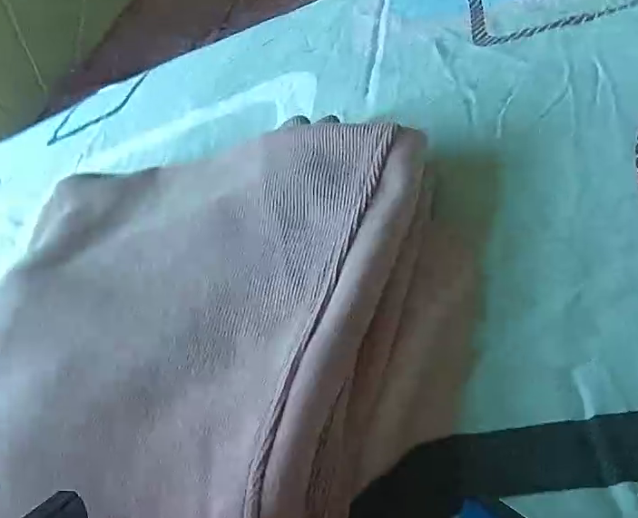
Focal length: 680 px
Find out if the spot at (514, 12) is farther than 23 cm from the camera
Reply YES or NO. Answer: YES
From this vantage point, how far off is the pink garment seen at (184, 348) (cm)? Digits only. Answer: 23.4
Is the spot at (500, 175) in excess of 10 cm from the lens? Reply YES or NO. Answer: YES
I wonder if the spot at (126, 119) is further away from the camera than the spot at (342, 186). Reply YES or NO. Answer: YES
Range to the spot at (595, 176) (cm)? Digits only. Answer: 24.6
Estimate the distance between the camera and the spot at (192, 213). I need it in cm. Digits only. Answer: 29.8
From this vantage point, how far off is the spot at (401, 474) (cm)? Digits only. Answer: 19.8
